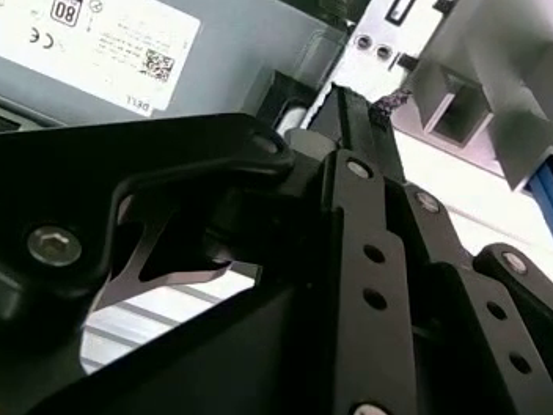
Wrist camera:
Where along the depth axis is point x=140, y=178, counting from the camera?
about 9.2 centimetres

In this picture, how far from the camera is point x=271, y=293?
about 9.0 centimetres

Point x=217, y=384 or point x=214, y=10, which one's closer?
point x=217, y=384

